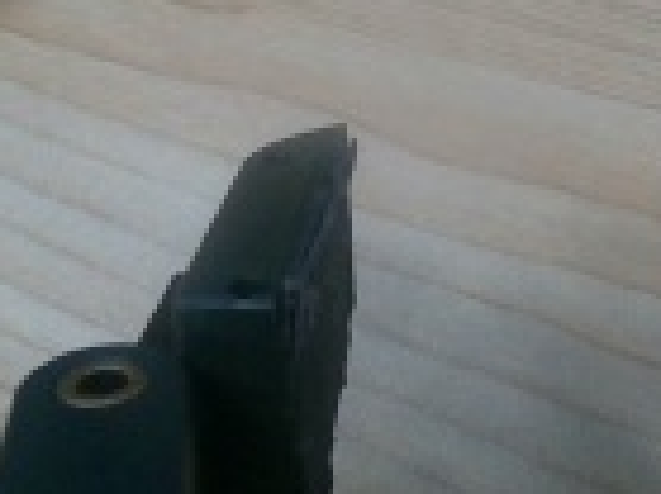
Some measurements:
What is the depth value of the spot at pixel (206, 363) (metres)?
Around 0.074 metres.
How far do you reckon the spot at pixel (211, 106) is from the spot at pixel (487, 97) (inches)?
It comes to 1.6 inches.
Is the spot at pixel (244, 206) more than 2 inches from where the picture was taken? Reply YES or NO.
YES
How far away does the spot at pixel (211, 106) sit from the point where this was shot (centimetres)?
Somewhere near 15.7 centimetres.
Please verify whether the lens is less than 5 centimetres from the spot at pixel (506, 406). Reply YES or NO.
NO
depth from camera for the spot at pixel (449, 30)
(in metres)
It's about 0.161 metres away.
